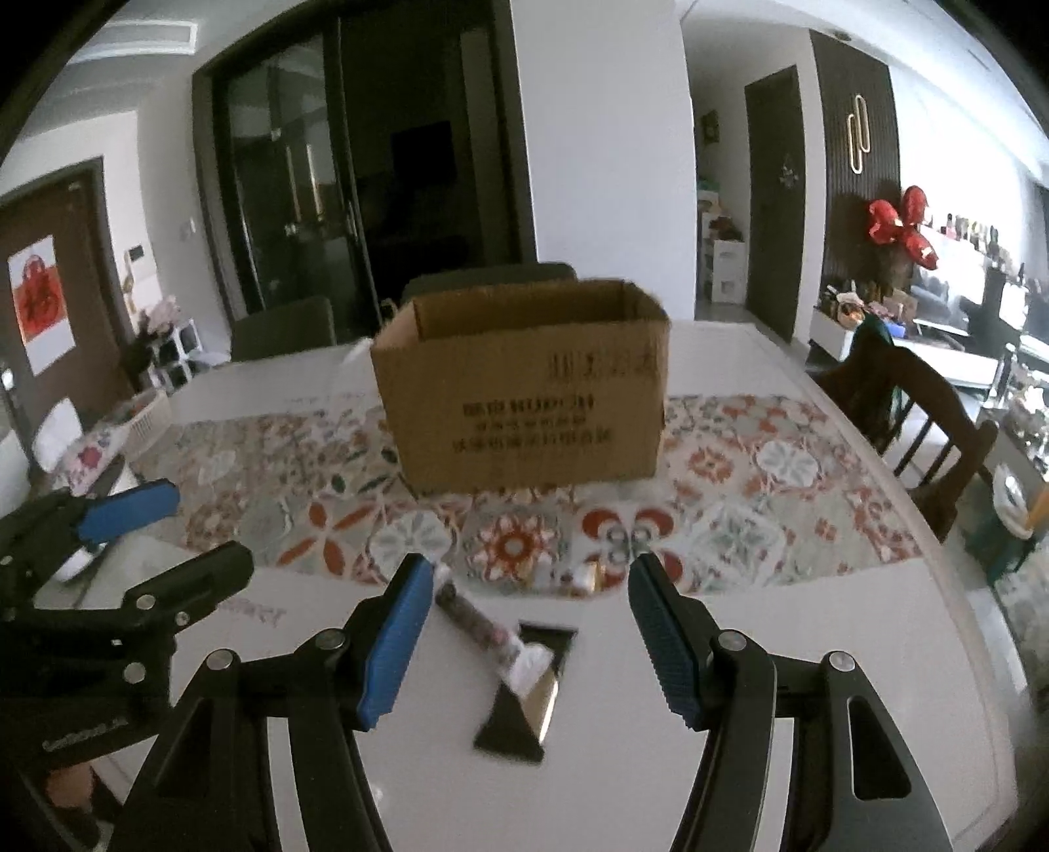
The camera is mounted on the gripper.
Question: Do you know how wide the box located at (524, 393) is (cm)?
Answer: 22.7

Question: What is the distance between the camera and the box located at (524, 393) (cm)?
Answer: 30.8

